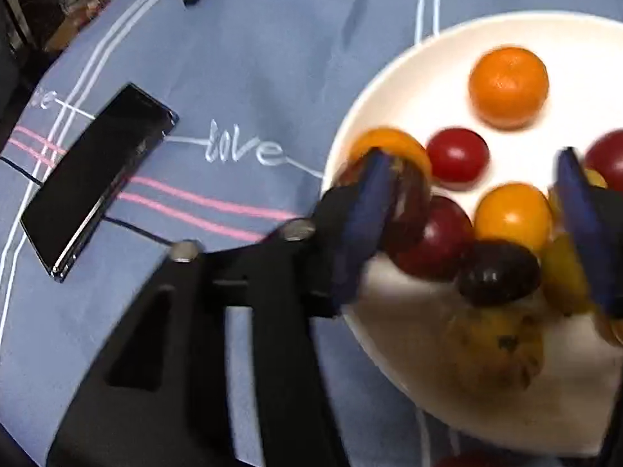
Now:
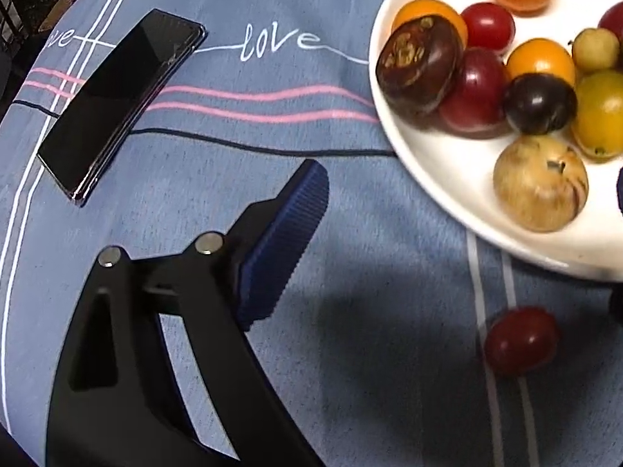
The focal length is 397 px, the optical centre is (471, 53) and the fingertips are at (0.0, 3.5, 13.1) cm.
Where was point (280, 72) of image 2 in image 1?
[240, 181]
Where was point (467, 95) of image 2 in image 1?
[424, 249]
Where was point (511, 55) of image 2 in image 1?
[481, 202]
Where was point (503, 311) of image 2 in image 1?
[448, 458]
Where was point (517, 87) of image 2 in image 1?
[474, 253]
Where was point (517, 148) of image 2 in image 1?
[467, 324]
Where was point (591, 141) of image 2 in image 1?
[556, 303]
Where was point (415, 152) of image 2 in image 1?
[362, 312]
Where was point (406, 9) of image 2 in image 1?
[367, 138]
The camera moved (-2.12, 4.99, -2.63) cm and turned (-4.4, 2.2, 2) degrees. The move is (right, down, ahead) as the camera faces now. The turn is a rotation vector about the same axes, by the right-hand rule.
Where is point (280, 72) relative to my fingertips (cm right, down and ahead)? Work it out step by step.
Match in image 1: (240, 181)
Lens distortion: too large to triangulate
Estimated depth ≈ 20.7 cm
Right of the camera ≈ -10.9 cm
Down from the camera ≈ 1.1 cm
From the fingertips = (right, down, depth) - fingertips = (-10.9, 1.1, 20.7) - (0.0, 3.5, 13.1) = (-10.9, -2.4, 7.6) cm
Would the fingertips close on that exact spot? no
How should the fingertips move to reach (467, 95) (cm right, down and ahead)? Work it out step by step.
Match in image 1: (424, 249)
Lens distortion: too large to triangulate
Estimated depth ≈ 17.1 cm
Right of the camera = (x - centre x) × depth / focal length = (467 - 471) × 17.1 / 397 = -0.2 cm
Down from the camera = (y - centre y) × depth / focal length = (95 - 53) × 17.1 / 397 = 1.8 cm
From the fingertips = (right, down, depth) - fingertips = (-0.2, 1.8, 17.1) - (0.0, 3.5, 13.1) = (-0.2, -1.7, 4.0) cm
Would the fingertips close on that exact spot? no
